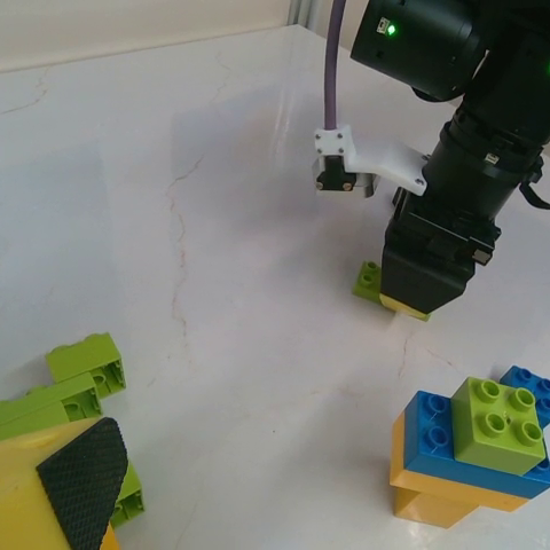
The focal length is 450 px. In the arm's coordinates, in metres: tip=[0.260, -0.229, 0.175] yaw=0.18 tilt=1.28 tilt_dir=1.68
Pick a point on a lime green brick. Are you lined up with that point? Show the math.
Lime green brick: pixel (499, 434)
Going straight down, the gripper lands: below the image
Error right in the image: about 0.079 m
Error up in the image: about 0.043 m
Image right, in the arm's axes = (cos(yaw), sin(yaw)) = (cos(0.18), sin(0.18)) = (0.984, 0.179)
Image up, in the arm's axes = (-sin(yaw), cos(yaw)) = (-0.179, 0.984)
Move = error right * image right + error up * image up = 0.079 * (0.984, 0.179) + 0.043 * (-0.179, 0.984) = (0.070, 0.056) m
Goal = tip + move = (0.260, -0.229) + (0.070, 0.056) = (0.330, -0.173) m
Distance to move = sqrt(0.070^2 + 0.056^2) = 0.090 m
Lined up (within 0.02 m)? 0.090 >= 0.02, so no
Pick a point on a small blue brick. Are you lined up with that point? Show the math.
Small blue brick: pixel (519, 377)
Going straight down, the gripper lands: below the image
Error right in the image: about 0.159 m
Error up in the image: about 0.133 m
Image right, in the arm's axes = (cos(yaw), sin(yaw)) = (cos(0.18), sin(0.18)) = (0.984, 0.179)
Image up, in the arm's axes = (-sin(yaw), cos(yaw)) = (-0.179, 0.984)
Move = error right * image right + error up * image up = 0.159 * (0.984, 0.179) + 0.133 * (-0.179, 0.984) = (0.133, 0.159) m
Goal = tip + move = (0.260, -0.229) + (0.133, 0.159) = (0.393, -0.070) m
Distance to move = sqrt(0.133^2 + 0.159^2) = 0.207 m
Lined up (within 0.02 m)? 0.207 >= 0.02, so no
